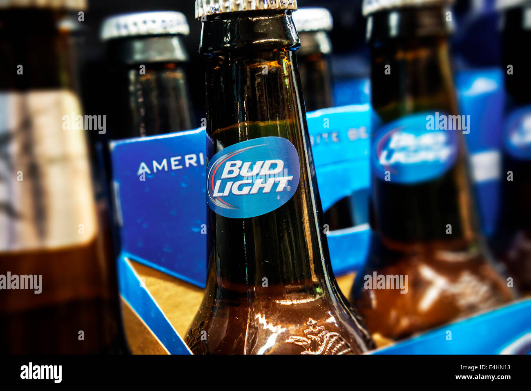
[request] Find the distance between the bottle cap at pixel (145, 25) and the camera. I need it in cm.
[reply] about 27.4cm
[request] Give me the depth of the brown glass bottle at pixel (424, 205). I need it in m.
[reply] about 0.281m
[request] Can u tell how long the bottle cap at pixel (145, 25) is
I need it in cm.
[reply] about 2.8cm
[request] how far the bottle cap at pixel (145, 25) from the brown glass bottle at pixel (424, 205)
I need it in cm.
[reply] about 11.0cm
